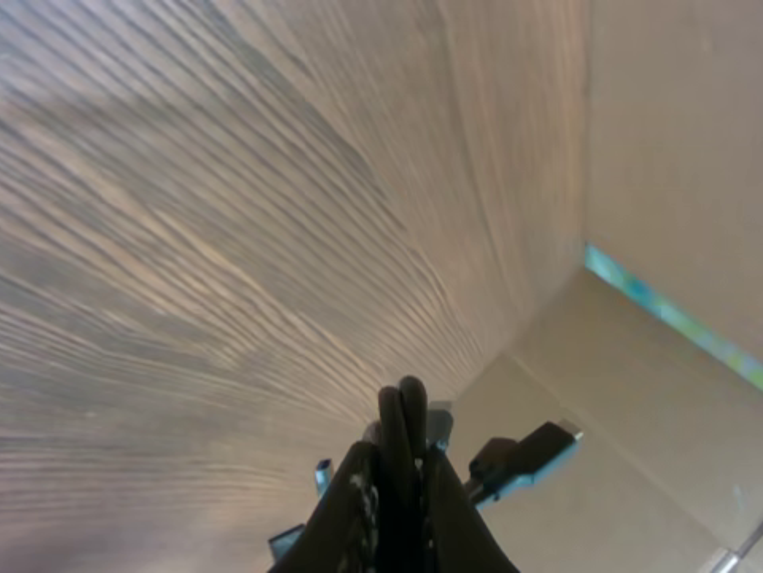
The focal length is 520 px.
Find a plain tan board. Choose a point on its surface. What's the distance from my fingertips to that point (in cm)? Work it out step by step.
Where the fingertips would meet: pixel (403, 470), depth ≈ 9.5 cm
Plain tan board: pixel (716, 443), depth ≈ 76.8 cm
Ahead = object depth − fingertip depth = 76.8 − 9.5 = 67.3 cm
Right of the fingertips ≈ 46.2 cm
Down from the fingertips ≈ 20.0 cm
Total distance = √(ahead² + right² + down²) = √(67.3² + 46.2² + 20.0²) = 84.0 cm
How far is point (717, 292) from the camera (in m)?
0.684
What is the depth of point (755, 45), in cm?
37.9
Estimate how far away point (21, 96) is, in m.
0.217
